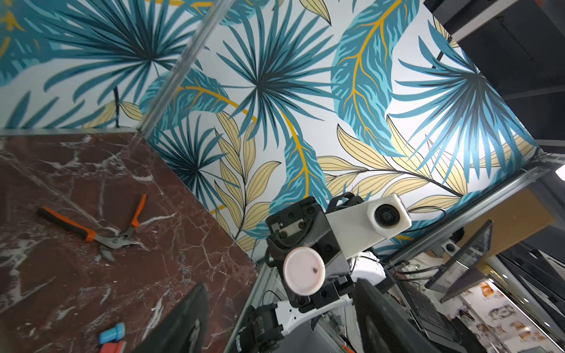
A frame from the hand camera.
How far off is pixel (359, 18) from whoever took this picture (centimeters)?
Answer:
59.3 cm
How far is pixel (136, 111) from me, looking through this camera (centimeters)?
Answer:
76.3 cm
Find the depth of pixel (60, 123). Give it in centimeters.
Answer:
57.5 cm
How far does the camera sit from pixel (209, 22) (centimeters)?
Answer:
68.6 cm
